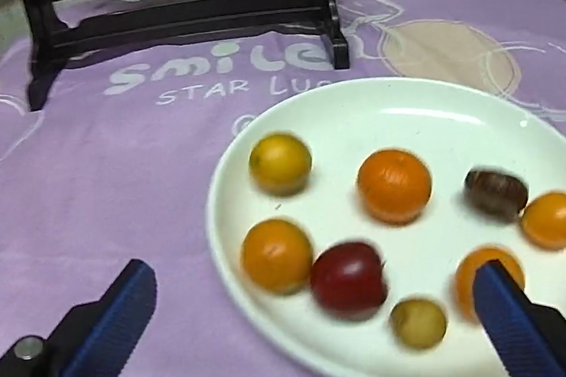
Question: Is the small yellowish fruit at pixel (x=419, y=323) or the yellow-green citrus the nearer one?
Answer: The small yellowish fruit

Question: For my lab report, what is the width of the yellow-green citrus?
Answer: 3.8 centimetres

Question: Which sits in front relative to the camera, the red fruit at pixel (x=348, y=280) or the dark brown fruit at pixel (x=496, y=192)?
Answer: The red fruit

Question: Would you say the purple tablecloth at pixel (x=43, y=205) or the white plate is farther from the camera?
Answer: The white plate

